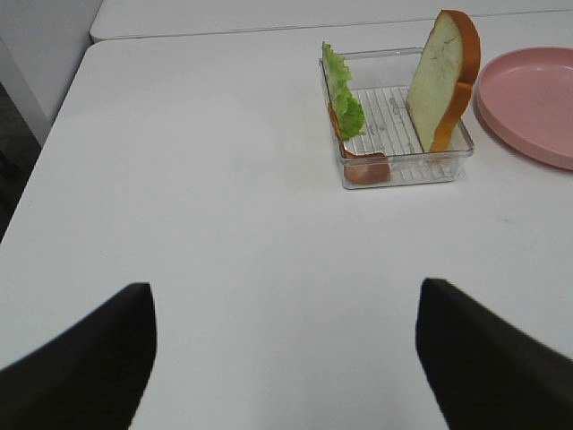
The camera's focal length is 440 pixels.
Q1. If some code reports x(the orange crust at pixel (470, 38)) > x(the lettuce leaf) for this photo, which way across the image, left or right, does its x-axis run? Answer in JSON.
A1. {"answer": "right"}

Q2. Which edge should a side-to-side scan start from, left or right, if the orange crust is meant to come ahead of the lettuce leaf? Answer in JSON.
A2. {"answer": "right"}

